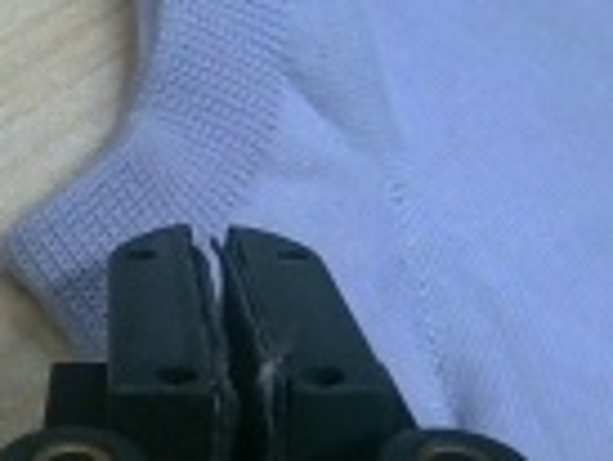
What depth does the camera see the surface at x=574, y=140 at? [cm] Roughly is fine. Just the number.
15
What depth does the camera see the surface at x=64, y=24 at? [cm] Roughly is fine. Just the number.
13
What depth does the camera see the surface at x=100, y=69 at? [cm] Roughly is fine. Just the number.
13
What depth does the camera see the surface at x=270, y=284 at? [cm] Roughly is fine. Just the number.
9
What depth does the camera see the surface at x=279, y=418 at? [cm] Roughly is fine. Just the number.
7
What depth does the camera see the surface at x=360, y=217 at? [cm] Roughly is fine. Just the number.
13
